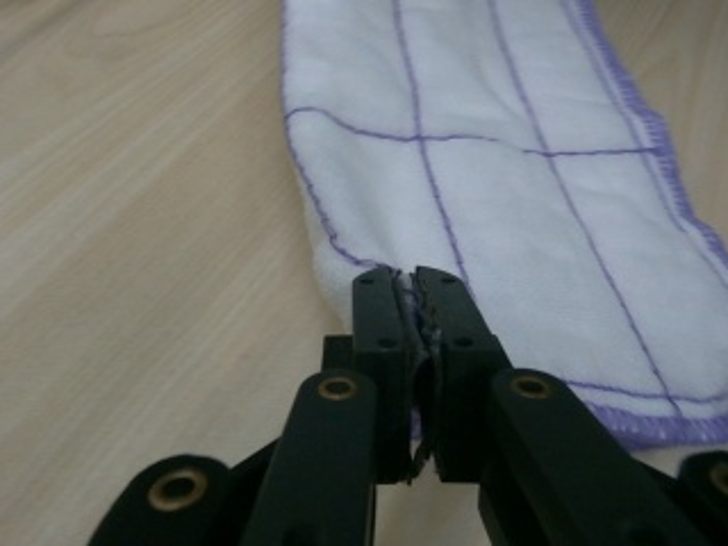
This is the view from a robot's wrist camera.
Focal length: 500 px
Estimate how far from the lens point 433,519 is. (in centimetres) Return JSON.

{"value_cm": 12}

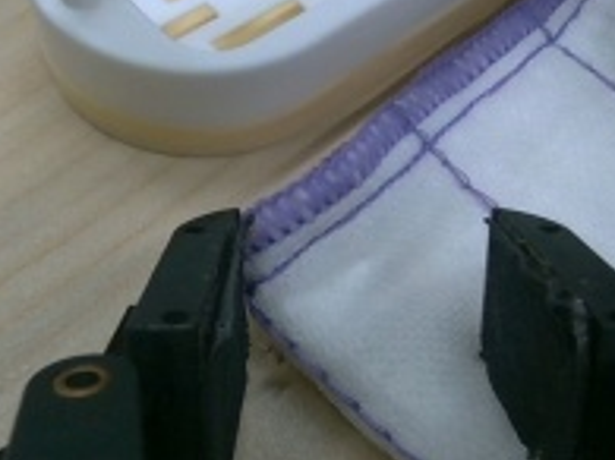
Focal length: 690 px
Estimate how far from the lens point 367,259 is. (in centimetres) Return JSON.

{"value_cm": 10}

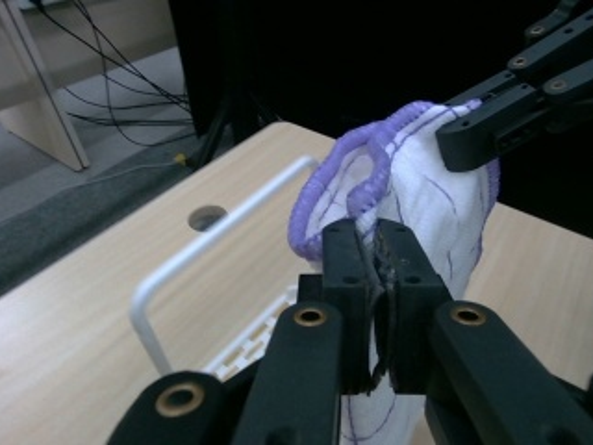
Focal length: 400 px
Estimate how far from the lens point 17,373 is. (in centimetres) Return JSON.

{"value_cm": 38}

